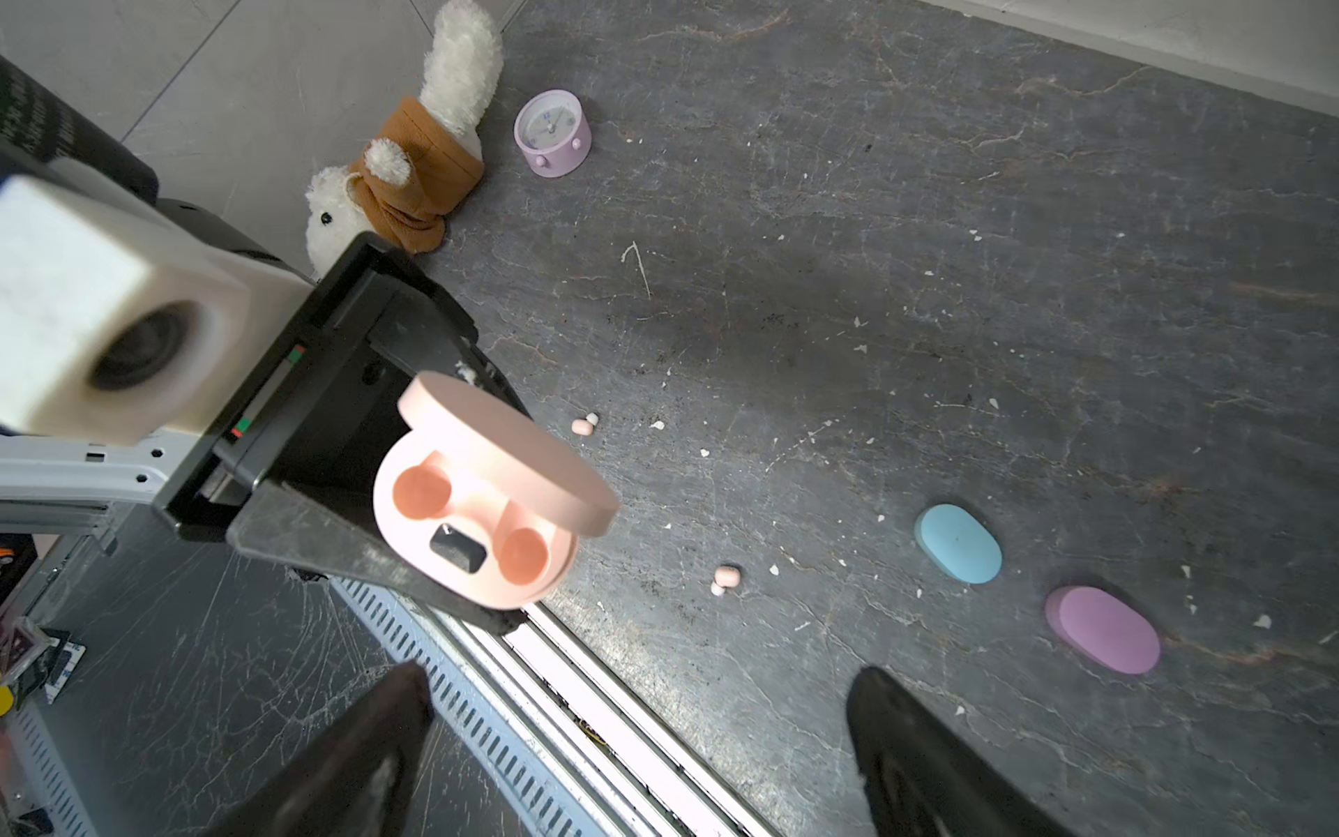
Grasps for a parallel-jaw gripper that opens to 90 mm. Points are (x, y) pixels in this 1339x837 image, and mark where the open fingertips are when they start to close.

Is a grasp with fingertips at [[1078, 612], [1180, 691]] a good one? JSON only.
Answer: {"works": false, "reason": "finger_hits_object"}

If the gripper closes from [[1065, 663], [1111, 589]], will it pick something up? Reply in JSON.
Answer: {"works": true}

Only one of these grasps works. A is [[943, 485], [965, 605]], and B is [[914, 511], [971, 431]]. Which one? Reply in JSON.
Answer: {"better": "A", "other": "finger_hits_object"}

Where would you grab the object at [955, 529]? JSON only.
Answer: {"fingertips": [[918, 569], [981, 518]]}

